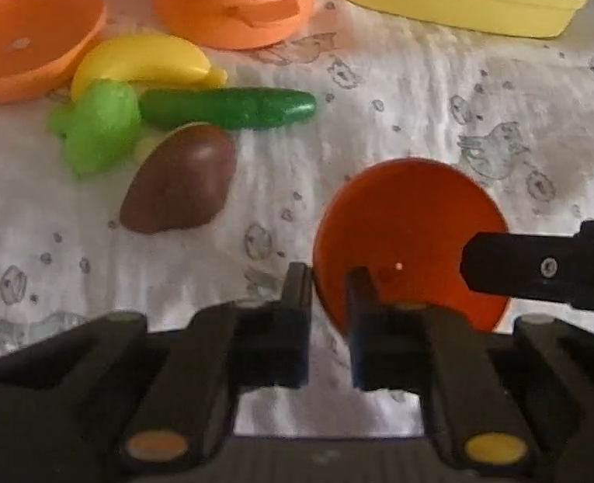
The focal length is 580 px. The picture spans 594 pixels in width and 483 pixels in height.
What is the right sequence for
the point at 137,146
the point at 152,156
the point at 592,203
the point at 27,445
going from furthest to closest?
the point at 592,203
the point at 137,146
the point at 152,156
the point at 27,445

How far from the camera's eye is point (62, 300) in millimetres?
204

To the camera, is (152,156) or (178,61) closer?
(152,156)

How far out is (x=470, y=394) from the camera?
0.247ft

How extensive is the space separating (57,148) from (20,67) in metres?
0.052

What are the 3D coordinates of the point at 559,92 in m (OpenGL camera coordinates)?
(0.139, 0.075, -0.275)

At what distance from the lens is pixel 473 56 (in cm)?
28.1

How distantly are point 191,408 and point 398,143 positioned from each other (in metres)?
0.199

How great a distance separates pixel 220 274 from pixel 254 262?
0.014 m

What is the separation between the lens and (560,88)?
0.909 feet

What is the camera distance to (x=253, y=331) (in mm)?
106

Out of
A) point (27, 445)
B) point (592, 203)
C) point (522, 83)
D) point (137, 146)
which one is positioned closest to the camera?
point (27, 445)

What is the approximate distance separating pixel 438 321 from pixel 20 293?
16.5 cm

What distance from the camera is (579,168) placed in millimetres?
258

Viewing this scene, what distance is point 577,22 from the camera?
30.9 cm

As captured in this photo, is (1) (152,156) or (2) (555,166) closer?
(1) (152,156)

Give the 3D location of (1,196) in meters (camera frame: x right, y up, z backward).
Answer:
(-0.122, 0.014, -0.217)

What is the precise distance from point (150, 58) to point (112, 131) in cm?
4.1

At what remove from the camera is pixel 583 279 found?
10.4cm

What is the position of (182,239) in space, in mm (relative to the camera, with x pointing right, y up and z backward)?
(-44, 0, -220)

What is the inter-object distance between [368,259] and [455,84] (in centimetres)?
15.0

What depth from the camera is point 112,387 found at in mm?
81

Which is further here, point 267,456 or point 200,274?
point 200,274
